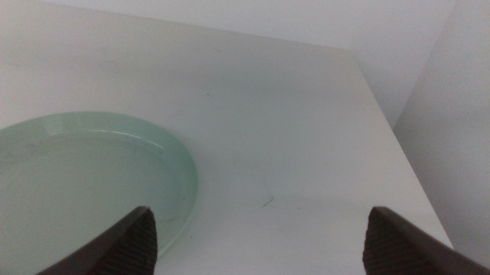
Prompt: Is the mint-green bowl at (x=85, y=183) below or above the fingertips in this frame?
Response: above

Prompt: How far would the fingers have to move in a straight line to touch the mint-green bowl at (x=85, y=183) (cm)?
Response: 21.7

